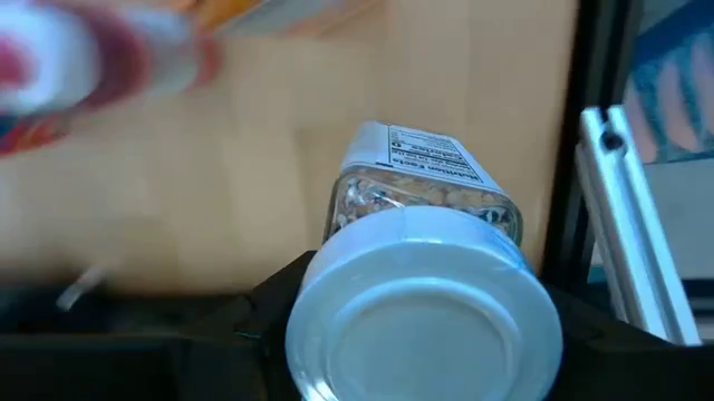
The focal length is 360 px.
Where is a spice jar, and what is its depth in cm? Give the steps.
Position in the image: (409, 167)
Edges: (337, 180), (497, 184)
Size in pixels = sqrt((497 - 337)**2 + (184 - 180)**2) = 160 px
Actual size ~ 3.9 cm
Depth = focal length * actual size / size in pixels = 360 * 3.9 / 160 = 8.8 cm
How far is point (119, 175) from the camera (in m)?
0.219
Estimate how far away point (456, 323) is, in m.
0.061
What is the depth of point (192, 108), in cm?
19.9
